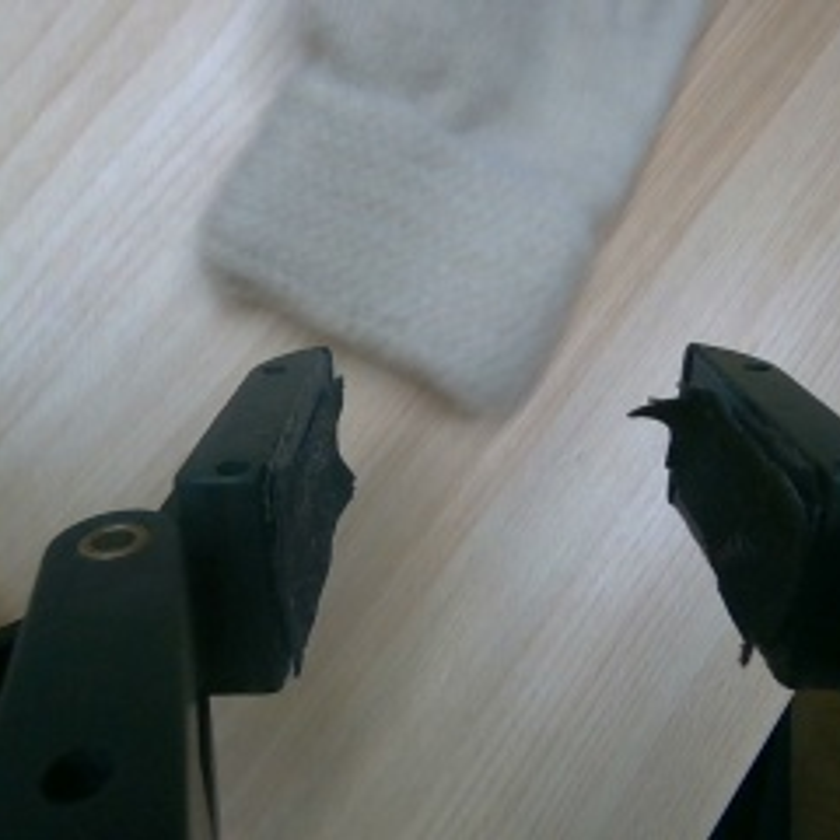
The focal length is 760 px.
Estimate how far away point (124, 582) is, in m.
0.067
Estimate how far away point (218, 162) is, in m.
0.171
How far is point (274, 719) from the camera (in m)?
0.153
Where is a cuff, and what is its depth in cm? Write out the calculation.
Location: (418, 264)
Edges: (241, 156), (566, 321)
Span in the image = sqrt((566 - 241)^2 + (321 - 156)^2) = 364 px
Actual span: about 8.2 cm
Distance from the camera = focal length * actual span / span in the image = 760 * 8.2 / 364 = 17.1 cm
